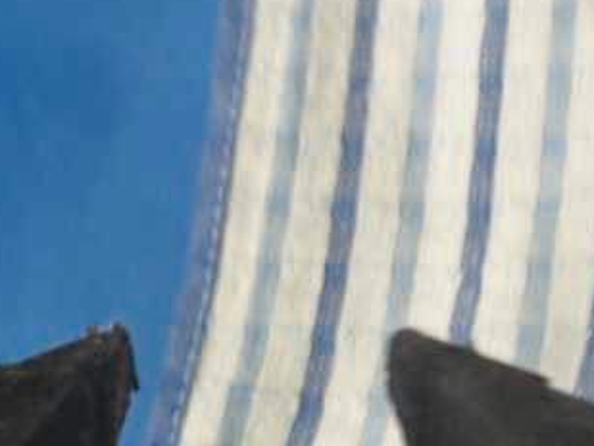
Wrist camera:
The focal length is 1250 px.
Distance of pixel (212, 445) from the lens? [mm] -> 243 mm
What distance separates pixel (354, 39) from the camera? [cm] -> 25.9 cm
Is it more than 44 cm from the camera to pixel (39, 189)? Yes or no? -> no
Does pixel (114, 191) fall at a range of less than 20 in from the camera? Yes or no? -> yes
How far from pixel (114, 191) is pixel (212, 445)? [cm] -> 5.5 cm
